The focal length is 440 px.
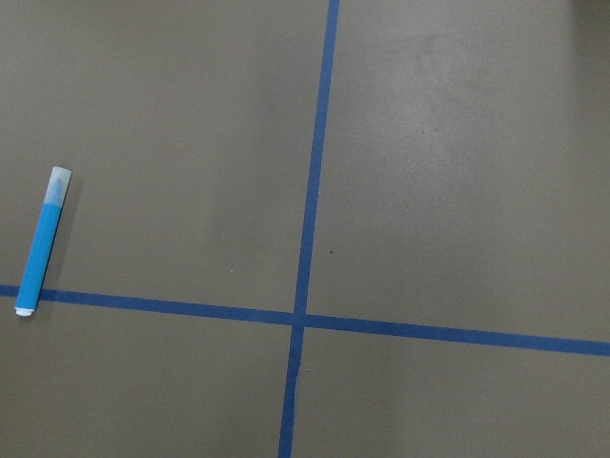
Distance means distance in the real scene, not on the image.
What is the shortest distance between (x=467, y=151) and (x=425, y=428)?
22.5 centimetres

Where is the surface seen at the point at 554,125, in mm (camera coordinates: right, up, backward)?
(210, 86, -370)

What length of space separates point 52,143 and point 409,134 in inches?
13.17

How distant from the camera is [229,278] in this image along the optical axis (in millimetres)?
371

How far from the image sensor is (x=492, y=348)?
33.5 cm

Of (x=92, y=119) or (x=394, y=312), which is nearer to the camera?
(x=394, y=312)

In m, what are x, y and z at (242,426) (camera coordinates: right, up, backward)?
(-0.049, -0.155, -0.343)

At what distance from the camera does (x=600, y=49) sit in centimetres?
38.1

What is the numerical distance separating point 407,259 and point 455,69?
0.178m

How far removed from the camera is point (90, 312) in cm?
37.8

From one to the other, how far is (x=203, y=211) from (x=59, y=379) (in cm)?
18.4

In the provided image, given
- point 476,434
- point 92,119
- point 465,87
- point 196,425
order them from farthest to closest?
1. point 92,119
2. point 465,87
3. point 196,425
4. point 476,434

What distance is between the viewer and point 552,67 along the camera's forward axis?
38.2cm

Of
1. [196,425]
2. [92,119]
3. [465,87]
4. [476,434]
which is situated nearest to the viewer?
[476,434]

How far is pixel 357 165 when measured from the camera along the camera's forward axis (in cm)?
38.1

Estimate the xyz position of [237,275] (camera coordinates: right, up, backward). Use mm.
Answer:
(-57, -40, -370)

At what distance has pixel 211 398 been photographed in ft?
1.149

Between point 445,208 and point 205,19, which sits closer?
point 445,208

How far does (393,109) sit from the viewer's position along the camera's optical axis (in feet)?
1.278

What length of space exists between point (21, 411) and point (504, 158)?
45.6 centimetres

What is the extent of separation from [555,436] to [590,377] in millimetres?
51

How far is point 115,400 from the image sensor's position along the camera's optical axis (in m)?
0.358

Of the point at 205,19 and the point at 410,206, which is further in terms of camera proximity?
the point at 205,19
